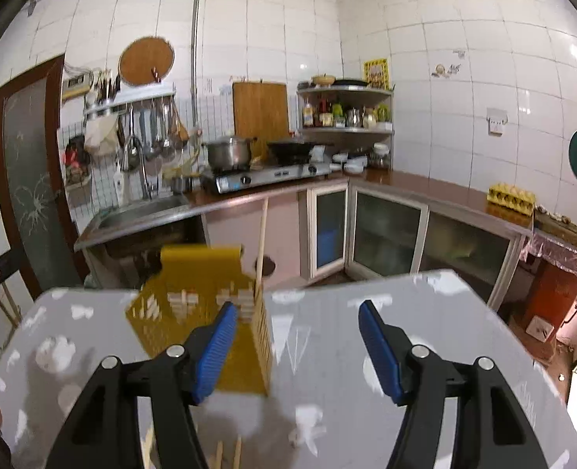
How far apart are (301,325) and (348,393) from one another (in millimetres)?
138

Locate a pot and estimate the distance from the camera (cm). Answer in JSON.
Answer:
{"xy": [233, 152], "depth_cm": 119.8}

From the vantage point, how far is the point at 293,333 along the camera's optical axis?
0.345 metres

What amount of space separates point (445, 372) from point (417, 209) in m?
1.231

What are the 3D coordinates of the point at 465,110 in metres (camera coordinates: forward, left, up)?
(1.104, -1.154, 0.834)

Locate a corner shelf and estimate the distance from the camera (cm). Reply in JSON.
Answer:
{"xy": [347, 113], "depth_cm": 166.0}

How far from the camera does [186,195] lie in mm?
1251

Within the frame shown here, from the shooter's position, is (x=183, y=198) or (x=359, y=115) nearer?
(x=183, y=198)

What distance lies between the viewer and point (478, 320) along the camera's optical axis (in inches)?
12.21

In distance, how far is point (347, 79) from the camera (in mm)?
1493

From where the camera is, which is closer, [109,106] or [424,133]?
[109,106]

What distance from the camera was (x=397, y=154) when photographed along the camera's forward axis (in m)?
1.697

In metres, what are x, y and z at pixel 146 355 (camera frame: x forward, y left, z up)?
(0.294, 0.225, -0.186)

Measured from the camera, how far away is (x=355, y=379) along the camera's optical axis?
26.2 cm

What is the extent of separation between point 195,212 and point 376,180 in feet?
3.402

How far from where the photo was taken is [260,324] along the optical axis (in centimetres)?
24.6

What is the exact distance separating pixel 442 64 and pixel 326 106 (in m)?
0.971

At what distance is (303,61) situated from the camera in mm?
1615

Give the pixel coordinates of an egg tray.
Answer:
[511, 197]
